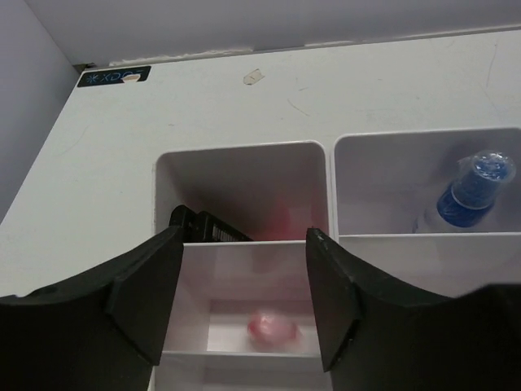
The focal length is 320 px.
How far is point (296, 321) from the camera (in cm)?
24.3
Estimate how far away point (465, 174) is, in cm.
15.4
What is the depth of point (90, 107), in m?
0.434
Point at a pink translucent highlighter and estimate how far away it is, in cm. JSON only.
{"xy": [272, 330], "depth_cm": 22.8}
